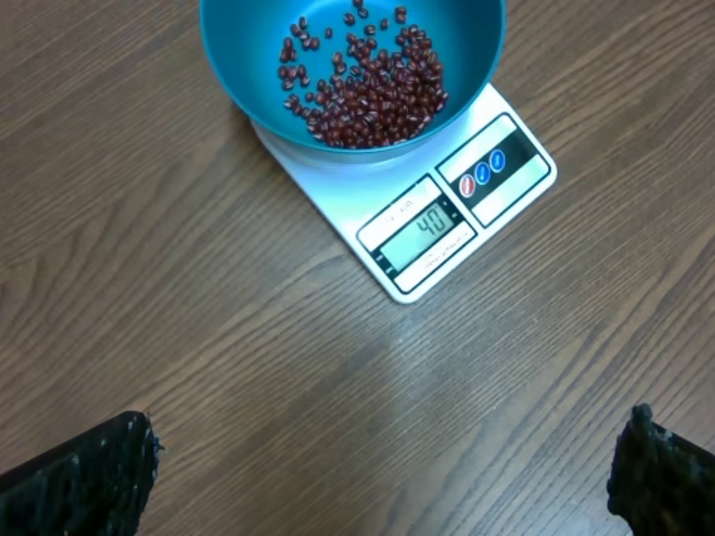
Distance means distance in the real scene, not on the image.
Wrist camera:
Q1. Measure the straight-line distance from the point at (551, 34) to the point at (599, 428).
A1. approximately 30.1 cm

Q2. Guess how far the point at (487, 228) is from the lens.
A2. approximately 33.5 cm

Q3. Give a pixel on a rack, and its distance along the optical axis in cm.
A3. not visible

